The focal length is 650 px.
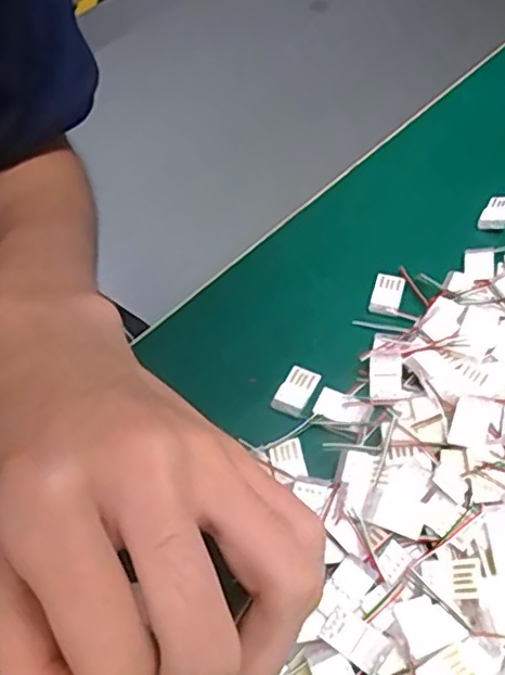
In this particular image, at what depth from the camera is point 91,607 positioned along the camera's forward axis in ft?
0.461

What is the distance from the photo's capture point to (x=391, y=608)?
18.2cm

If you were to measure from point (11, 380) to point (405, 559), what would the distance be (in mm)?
127

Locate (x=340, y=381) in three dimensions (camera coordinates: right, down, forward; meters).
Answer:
(0.033, 0.017, 0.238)

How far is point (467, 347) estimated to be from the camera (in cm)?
22.7

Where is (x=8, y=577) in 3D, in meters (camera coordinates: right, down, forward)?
(-0.064, 0.064, 0.170)

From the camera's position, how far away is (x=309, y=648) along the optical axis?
18.4 centimetres

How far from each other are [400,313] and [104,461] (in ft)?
0.464

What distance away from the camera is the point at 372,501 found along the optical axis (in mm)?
200

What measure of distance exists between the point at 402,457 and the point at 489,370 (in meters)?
0.047

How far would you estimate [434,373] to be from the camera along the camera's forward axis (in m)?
0.223

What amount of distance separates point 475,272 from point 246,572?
0.536 feet

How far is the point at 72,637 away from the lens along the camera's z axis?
0.141 m

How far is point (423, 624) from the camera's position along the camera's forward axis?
0.177 meters

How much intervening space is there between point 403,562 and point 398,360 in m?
0.073

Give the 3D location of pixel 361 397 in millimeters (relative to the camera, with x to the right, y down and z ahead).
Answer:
(40, 22, 233)

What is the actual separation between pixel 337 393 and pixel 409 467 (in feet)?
0.137

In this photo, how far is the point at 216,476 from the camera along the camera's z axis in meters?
0.166
